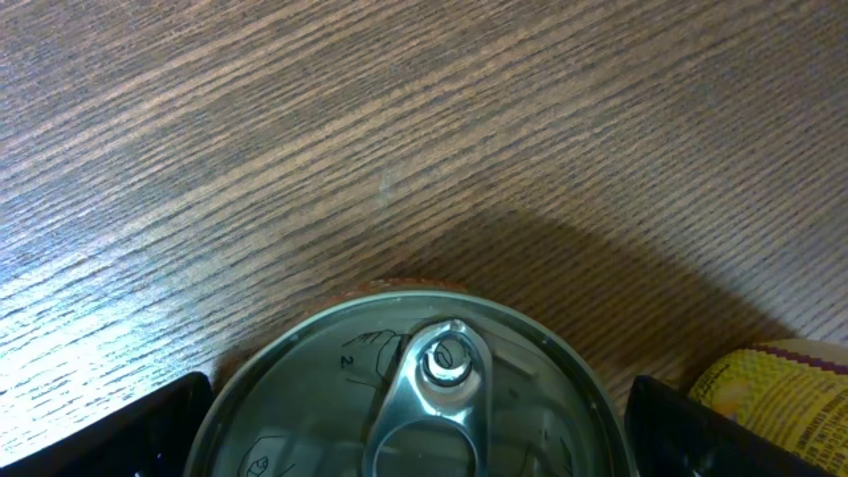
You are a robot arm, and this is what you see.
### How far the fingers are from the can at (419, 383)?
0.8 inches

